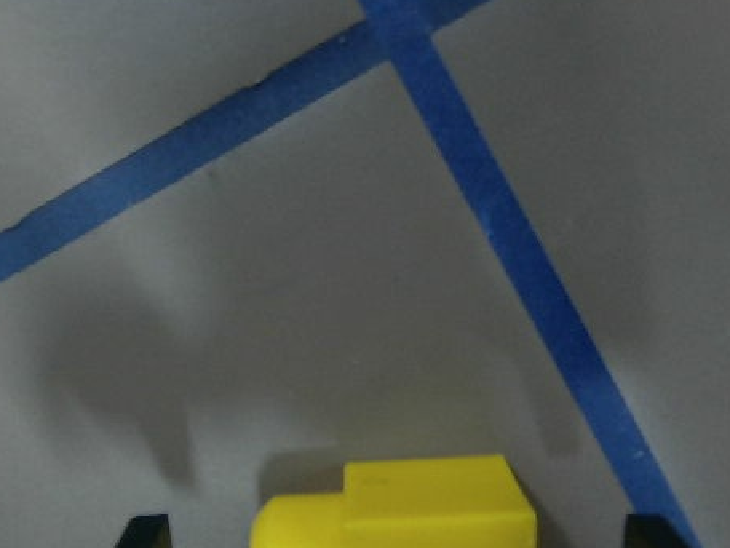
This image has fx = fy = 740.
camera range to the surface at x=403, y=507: 151 millimetres
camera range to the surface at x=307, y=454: 175 millimetres
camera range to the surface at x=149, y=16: 159 millimetres
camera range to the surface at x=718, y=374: 176 millimetres
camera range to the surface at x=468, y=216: 168 millimetres
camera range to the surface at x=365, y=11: 161 millimetres
